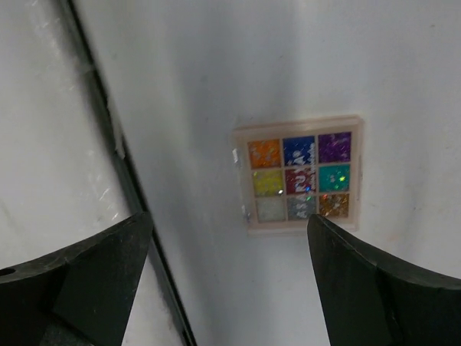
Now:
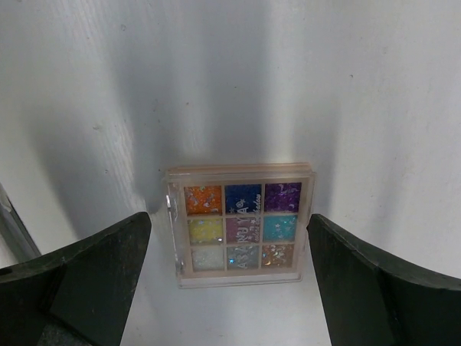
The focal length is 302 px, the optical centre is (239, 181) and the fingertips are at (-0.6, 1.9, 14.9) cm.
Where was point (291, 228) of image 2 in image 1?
[345, 178]
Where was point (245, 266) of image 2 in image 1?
[304, 215]
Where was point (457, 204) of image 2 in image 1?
out of view
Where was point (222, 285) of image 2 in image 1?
[285, 235]
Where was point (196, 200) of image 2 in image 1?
[258, 154]
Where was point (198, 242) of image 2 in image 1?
[262, 194]
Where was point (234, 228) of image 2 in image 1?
[293, 179]
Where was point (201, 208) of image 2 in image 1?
[262, 161]
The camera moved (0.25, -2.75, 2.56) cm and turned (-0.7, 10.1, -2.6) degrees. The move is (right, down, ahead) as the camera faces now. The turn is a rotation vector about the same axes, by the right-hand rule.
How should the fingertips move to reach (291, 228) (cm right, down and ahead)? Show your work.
Same point in image 1: (345, 178)
Lens distortion: small
Corrected for the turn = (345, 178) rotated by (0.7, -10.1, 2.6) degrees = (288, 178)
Disparity in y = 178 - 228 = -50 px
Pixels from centre = 178 - 181 = -3 px
Depth = (focal length * move down - pixels from centre * move ahead) / disparity = (302 * (-2.75) - (-3) * 2.56) / (-50) = (-830.5 - (-7.68)) / (-50) = -822.82 / (-50) = 16.5 cm
Right of the camera = (x - centre x) * depth / focal length = (291 - 239) * 16.5 / 302 = 2.8 cm
Down from the camera = (y - centre y) * depth / focal length = (228 - 181) * 16.5 / 302 = 2.6 cm
From the fingertips = (right, down, depth) - fingertips = (2.8, 2.6, 16.5) - (-0.6, 1.9, 14.9) = (3.4, 0.7, 1.6) cm
Between the fingers? maybe
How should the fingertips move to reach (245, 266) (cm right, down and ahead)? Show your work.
Same point in image 1: (304, 215)
Lens distortion: small
Corrected for the turn = (304, 215) rotated by (0.7, -10.1, 2.6) degrees = (248, 212)
Disparity in y = 212 - 266 = -54 px
Pixels from centre = 212 - 181 = 31 px
Depth = (focal length * move down - pixels from centre * move ahead) / disparity = (302 * (-2.75) - 31 * 2.56) / (-54) = (-830.5 - 79.36) / (-54) = -909.86 / (-54) = 16.8 cm
Right of the camera = (x - centre x) * depth / focal length = (245 - 239) * 16.8 / 302 = 0.3 cm
Down from the camera = (y - centre y) * depth / focal length = (266 - 181) * 16.8 / 302 = 4.7 cm
From the fingertips = (right, down, depth) - fingertips = (0.3, 4.7, 16.8) - (-0.6, 1.9, 14.9) = (0.9, 2.8, 1.9) cm
Between the fingers? no
